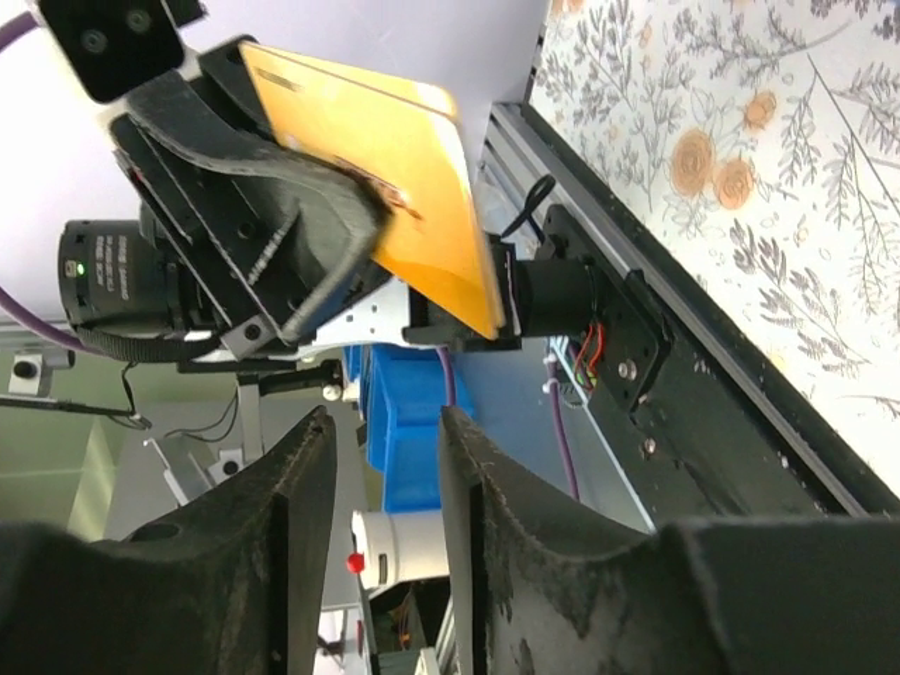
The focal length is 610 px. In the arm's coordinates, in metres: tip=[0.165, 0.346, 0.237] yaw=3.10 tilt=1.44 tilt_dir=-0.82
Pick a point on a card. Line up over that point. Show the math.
Card: at (393, 170)
Going straight down, the gripper lands: right of the image
Error right in the image ~ 0.017 m, after correcting for the viewing angle (in raw pixels, the point is left of the landing spot)
Error up in the image ~ 0.057 m
Image right, in the arm's axes = (cos(yaw), sin(yaw)) = (cos(3.10), sin(3.10)) = (-0.999, 0.042)
Image up, in the arm's axes = (-sin(yaw), cos(yaw)) = (-0.042, -0.999)
Move = error right * image right + error up * image up = 0.017 * (-0.999, 0.042) + 0.057 * (-0.042, -0.999) = (-0.019, -0.056) m
New position = tip + move = (0.165, 0.346) + (-0.019, -0.056) = (0.146, 0.290) m
Distance to move = sqrt((-0.019)**2 + (-0.056)**2) = 0.059 m
Lined up before moving (within 0.02 m)? 0.059 >= 0.02, so no
